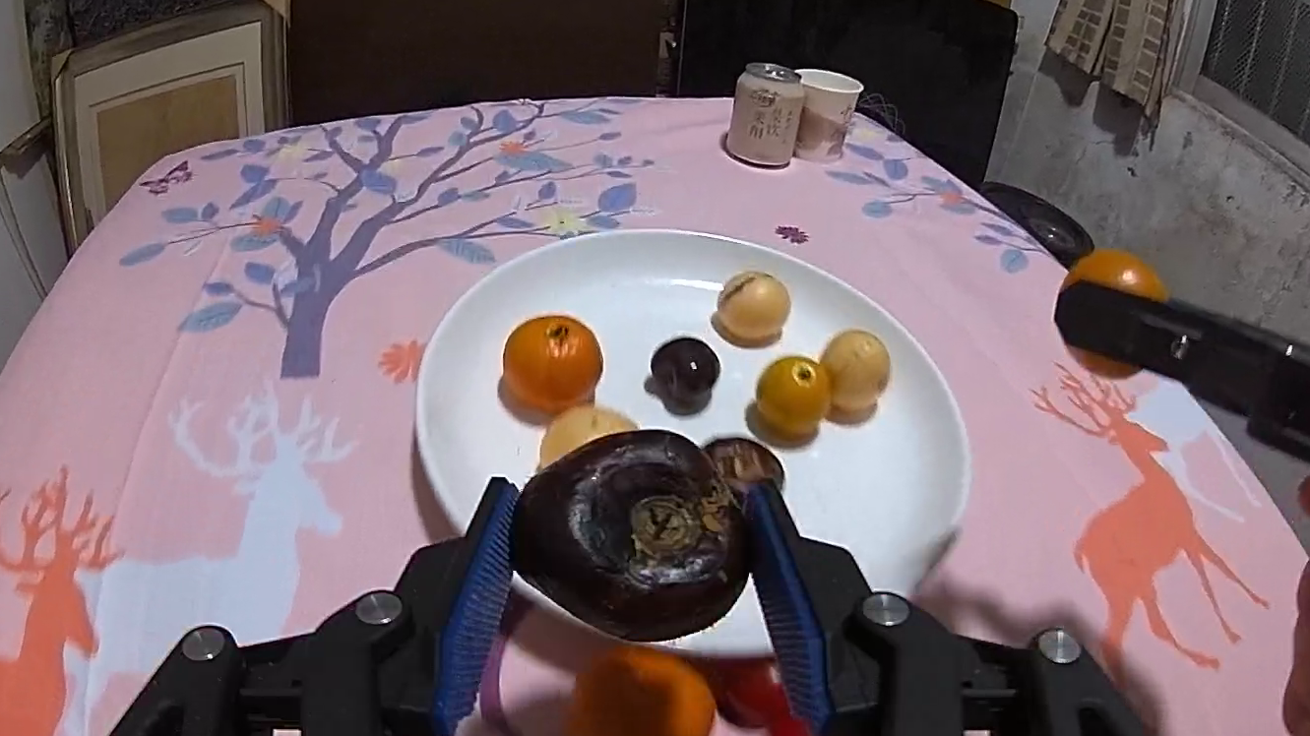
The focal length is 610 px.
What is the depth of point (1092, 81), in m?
1.158
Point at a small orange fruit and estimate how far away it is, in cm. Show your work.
Position in the image: (553, 365)
Edge pixels: (503, 364), (602, 364)
Span in pixels = 602 − 503 = 99 px
Real span ≈ 4.5 cm
Distance from the camera = focal length × real span ÷ span in pixels = 610 × 4.5 ÷ 99 = 27.7 cm
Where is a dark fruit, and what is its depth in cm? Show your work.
Position in the image: (630, 529)
Edge pixels: (544, 595), (726, 487)
Span in pixels = √((726 − 544)² + (595 − 487)²) = 212 px
Real span ≈ 4.1 cm
Distance from the camera = focal length × real span ÷ span in pixels = 610 × 4.1 ÷ 212 = 11.8 cm
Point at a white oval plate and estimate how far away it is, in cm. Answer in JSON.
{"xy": [882, 489], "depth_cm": 26.5}
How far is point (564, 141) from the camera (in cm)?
54.5
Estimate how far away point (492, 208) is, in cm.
44.7
